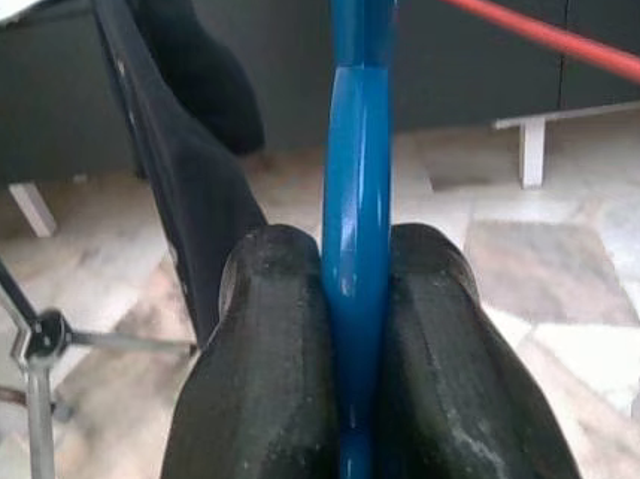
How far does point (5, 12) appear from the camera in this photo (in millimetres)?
971

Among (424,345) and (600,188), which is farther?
(600,188)

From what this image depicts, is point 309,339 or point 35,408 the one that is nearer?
point 309,339

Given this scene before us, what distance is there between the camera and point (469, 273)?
8.7 cm

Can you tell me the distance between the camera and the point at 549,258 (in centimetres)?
112.1

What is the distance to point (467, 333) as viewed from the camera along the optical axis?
68 mm

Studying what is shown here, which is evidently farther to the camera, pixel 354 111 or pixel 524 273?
pixel 524 273

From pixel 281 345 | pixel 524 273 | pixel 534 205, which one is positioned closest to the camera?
pixel 281 345

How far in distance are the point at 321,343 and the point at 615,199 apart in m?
1.29

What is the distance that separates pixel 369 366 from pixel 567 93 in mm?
1104

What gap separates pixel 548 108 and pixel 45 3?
0.89 meters

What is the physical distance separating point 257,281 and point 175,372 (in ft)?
3.43

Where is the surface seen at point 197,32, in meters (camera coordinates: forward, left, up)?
(0.389, 0.080, 0.136)

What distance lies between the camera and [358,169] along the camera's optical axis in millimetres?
78

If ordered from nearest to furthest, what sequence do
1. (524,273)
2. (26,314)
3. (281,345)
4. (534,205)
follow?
(281,345) < (26,314) < (524,273) < (534,205)

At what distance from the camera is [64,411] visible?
103.3cm

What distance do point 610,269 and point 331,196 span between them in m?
1.12

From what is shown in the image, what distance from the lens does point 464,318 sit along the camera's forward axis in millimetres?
71

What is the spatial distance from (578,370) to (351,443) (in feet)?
3.16

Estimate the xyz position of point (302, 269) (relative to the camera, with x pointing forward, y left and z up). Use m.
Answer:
(0.078, 0.002, -0.004)

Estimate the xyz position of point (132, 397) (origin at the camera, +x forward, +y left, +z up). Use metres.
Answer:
(1.039, 0.321, -0.270)

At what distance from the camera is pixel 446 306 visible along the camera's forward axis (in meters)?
0.07

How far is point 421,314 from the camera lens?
7.2cm
